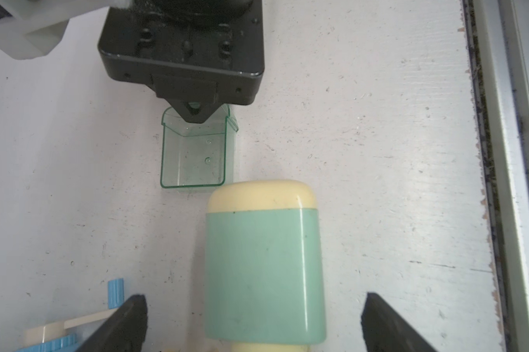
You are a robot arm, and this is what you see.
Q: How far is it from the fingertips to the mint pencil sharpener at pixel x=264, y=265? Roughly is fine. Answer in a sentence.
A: Distance is 1 inch.
